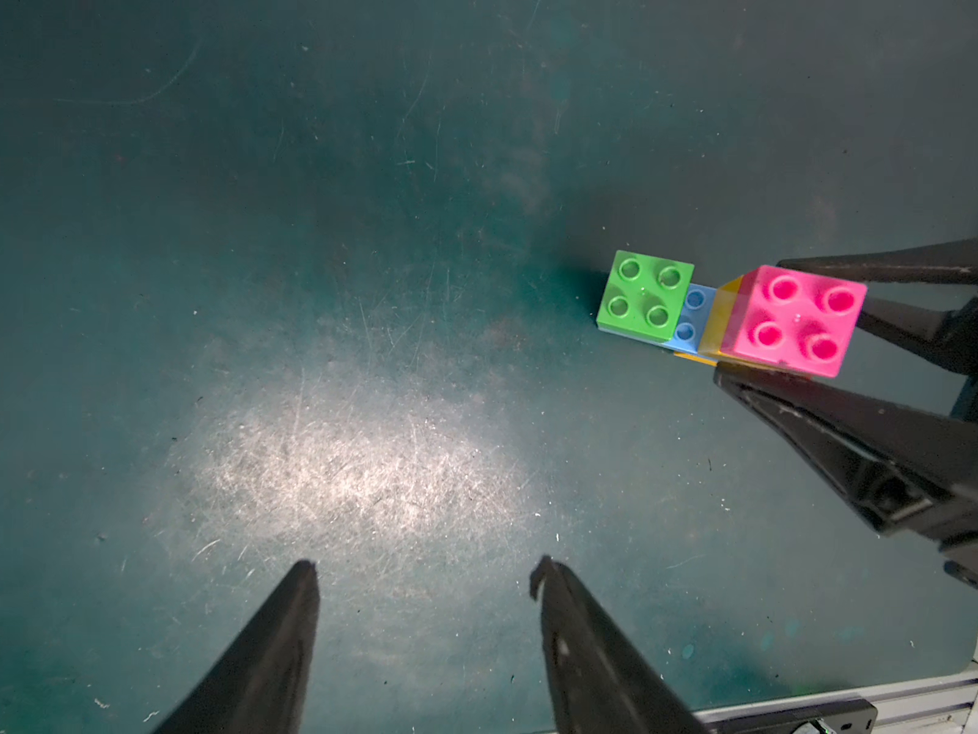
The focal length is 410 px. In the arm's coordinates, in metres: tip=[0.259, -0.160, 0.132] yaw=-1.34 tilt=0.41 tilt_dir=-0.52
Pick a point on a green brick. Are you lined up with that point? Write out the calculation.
Green brick: pixel (648, 284)
Going straight down, the gripper lands at: (362, 421)
Gap right in the picture ~ 0.118 m
Gap up in the picture ~ 0.065 m
Picture right, in the arm's axes = (cos(yaw), sin(yaw)) = (cos(-1.34), sin(-1.34)) = (0.229, -0.973)
Picture up, in the arm's axes = (-sin(yaw), cos(yaw)) = (0.973, 0.229)
Move = gap right * picture right + gap up * picture up = 0.118 * (0.229, -0.973) + 0.065 * (0.973, 0.229) = (0.090, -0.100) m
Goal = tip + move = (0.259, -0.160) + (0.090, -0.100) = (0.349, -0.260) m
Length of the move = sqrt(0.090**2 + (-0.100)**2) = 0.135 m
Lined up (within 0.02 m)? 0.135 >= 0.02, so no
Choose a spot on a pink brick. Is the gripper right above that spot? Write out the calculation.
Pink brick: pixel (794, 312)
Going straight down, the gripper lands at: (362, 421)
Gap right in the picture ~ 0.140 m
Gap up in the picture ~ 0.055 m
Picture right, in the arm's axes = (cos(yaw), sin(yaw)) = (cos(-1.34), sin(-1.34)) = (0.229, -0.973)
Picture up, in the arm's axes = (-sin(yaw), cos(yaw)) = (0.973, 0.229)
Move = gap right * picture right + gap up * picture up = 0.140 * (0.229, -0.973) + 0.055 * (0.973, 0.229) = (0.086, -0.124) m
Goal = tip + move = (0.259, -0.160) + (0.086, -0.124) = (0.345, -0.284) m
Length of the move = sqrt(0.086**2 + (-0.124)**2) = 0.151 m
Lined up (within 0.02 m)? 0.151 >= 0.02, so no
